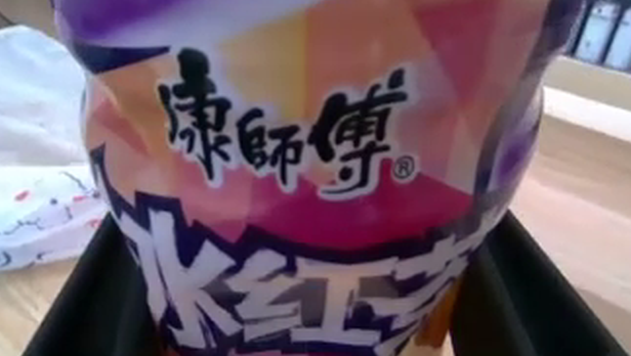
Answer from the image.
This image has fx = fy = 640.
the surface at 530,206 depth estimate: 56.6 centimetres
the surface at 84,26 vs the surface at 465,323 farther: The surface at 465,323
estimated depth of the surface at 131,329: 8.4 centimetres
